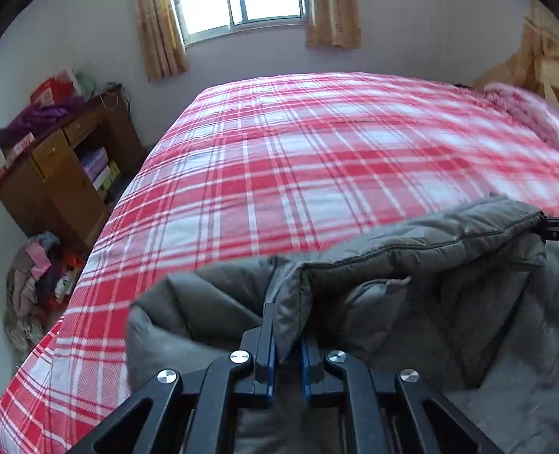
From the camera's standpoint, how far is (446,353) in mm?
120

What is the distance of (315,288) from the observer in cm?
10.2

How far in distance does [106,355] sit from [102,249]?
0.540ft

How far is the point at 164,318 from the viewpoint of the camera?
0.127 m

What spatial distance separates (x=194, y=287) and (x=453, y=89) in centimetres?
126.9

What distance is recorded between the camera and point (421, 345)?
0.121m

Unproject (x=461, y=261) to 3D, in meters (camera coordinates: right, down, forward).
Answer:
(0.103, 0.017, 0.106)

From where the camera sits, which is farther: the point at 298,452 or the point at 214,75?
the point at 214,75

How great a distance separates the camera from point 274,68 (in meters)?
1.512

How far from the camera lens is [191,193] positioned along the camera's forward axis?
12.44 inches

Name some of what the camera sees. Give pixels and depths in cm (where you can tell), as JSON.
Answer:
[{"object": "red plaid bed", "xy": [320, 145], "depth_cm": 36.9}, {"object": "pink blanket", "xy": [529, 113]}, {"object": "wooden desk", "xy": [62, 172]}, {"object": "grey padded jacket", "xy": [417, 261], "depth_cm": 10.4}, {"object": "curtained window", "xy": [243, 5]}]

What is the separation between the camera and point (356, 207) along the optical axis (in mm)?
261

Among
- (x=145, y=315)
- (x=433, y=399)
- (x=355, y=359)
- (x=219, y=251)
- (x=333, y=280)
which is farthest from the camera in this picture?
(x=219, y=251)

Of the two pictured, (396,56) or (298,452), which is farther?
(396,56)

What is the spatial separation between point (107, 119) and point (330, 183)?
182.5 centimetres

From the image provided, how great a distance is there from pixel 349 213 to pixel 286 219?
2.72 inches

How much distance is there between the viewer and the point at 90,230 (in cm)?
112.9

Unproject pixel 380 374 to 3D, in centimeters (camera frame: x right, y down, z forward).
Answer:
(3.4, 4.9, 6.3)
